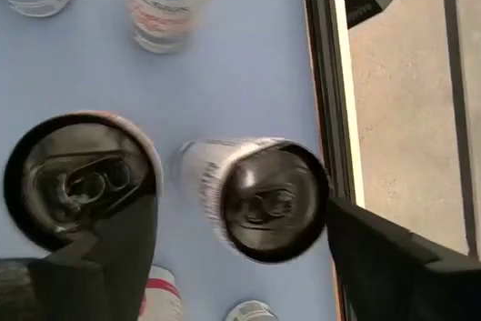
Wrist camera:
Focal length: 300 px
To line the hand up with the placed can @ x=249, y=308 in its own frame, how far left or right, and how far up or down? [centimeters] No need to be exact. Move 2 cm right and 18 cm down.
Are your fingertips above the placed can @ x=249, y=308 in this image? Yes.
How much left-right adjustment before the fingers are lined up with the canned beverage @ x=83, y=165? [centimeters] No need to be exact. Approximately 6 cm left.
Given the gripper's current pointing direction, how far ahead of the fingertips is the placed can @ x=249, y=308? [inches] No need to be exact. 5 in more.
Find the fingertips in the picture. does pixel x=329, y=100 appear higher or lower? Pixel x=329, y=100 is higher in the picture.
